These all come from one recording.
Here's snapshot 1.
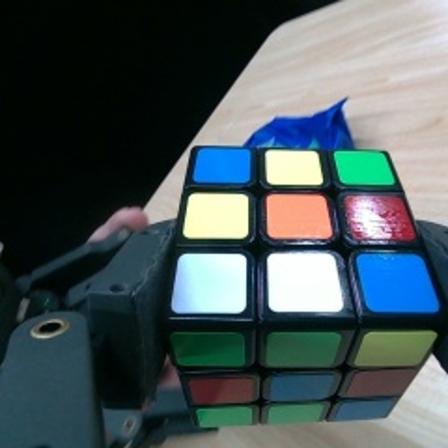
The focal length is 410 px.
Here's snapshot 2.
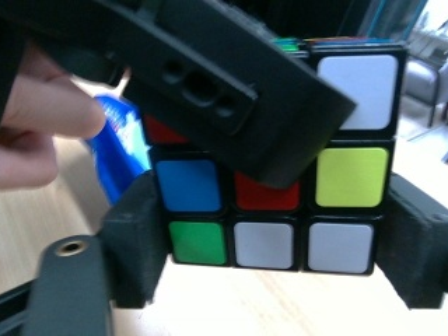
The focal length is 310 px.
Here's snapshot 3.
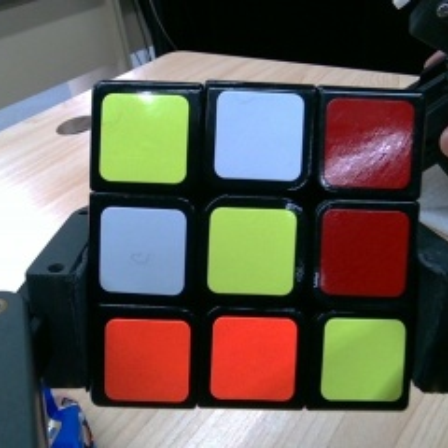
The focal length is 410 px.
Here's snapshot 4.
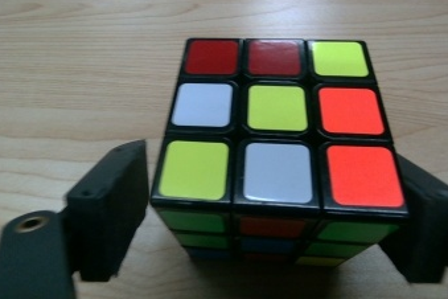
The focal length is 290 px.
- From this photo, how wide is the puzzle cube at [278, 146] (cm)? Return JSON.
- {"answer_cm": 4.8}
